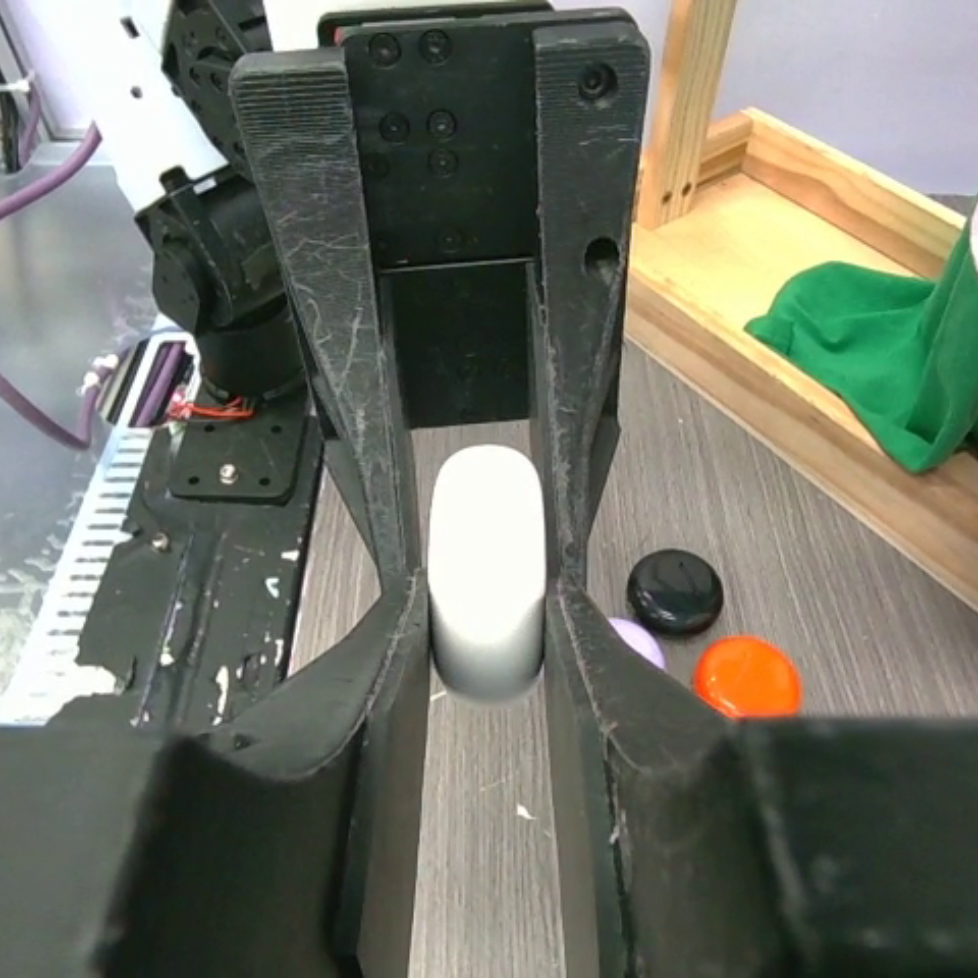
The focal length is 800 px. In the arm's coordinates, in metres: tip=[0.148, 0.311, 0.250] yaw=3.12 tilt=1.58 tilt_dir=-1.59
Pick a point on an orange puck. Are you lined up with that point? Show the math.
Orange puck: at (744, 677)
Going straight down, the gripper lands at: (488, 593)
Gap right in the image ≈ 0.128 m
Gap up in the image ≈ 0.095 m (measured in the arm's xy plane; from this camera angle, the point appears below the landing spot)
Image right, in the arm's axes = (cos(yaw), sin(yaw)) = (cos(3.12), sin(3.12)) = (-1.000, 0.022)
Image up, in the arm's axes = (-sin(yaw), cos(yaw)) = (-0.022, -1.000)
Move = gap right * image right + gap up * image up = 0.128 * (-1.000, 0.022) + 0.095 * (-0.022, -1.000) = (-0.130, -0.092) m
Goal = tip + move = (0.148, 0.311) + (-0.130, -0.092) = (0.018, 0.219) m
Length of the move = sqrt((-0.130)^2 + (-0.092)^2) = 0.159 m
Lined up (within 0.02 m)? 0.159 >= 0.02, so no
